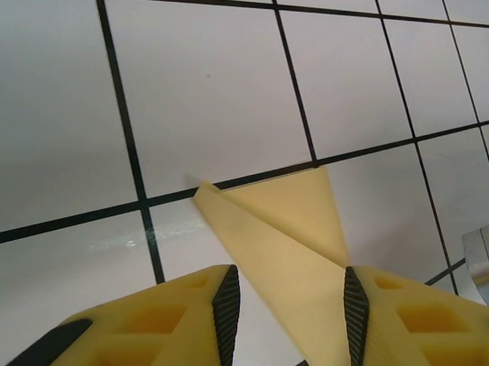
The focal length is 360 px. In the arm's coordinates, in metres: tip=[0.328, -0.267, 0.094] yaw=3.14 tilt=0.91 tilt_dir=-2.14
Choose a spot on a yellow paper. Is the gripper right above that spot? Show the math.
Yellow paper: pixel (298, 282)
Going straight down, the gripper lands at: (184, 268)
Gap right in the picture ~ 0.062 m
Gap up in the picture ~ -0.009 m
Picture right, in the arm's axes = (cos(yaw), sin(yaw)) = (cos(3.14), sin(3.14)) = (-1.000, 0.002)
Picture up, in the arm's axes = (-sin(yaw), cos(yaw)) = (-0.002, -1.000)
Move = gap right * picture right + gap up * picture up = 0.062 * (-1.000, 0.002) + (-0.009) * (-0.002, -1.000) = (-0.062, 0.009) m
Goal = tip + move = (0.328, -0.267) + (-0.062, 0.009) = (0.266, -0.258) m
Distance to move = sqrt((-0.062)**2 + 0.009**2) = 0.063 m
Lined up (within 0.02 m)? 0.063 >= 0.02, so no
